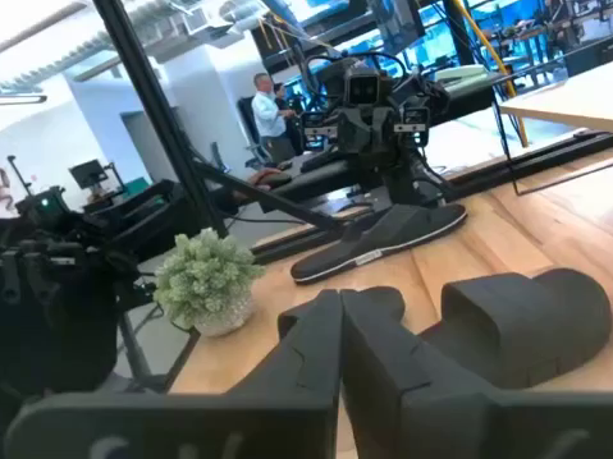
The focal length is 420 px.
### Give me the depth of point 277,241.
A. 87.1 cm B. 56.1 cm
A. 87.1 cm

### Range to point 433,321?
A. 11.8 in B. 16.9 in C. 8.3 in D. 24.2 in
B. 16.9 in

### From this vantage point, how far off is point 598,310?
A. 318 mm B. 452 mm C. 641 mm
A. 318 mm

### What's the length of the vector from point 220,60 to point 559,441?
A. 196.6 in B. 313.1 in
A. 196.6 in

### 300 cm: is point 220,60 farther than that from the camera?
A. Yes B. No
A. Yes

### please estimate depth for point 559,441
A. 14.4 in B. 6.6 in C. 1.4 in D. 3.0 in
C. 1.4 in

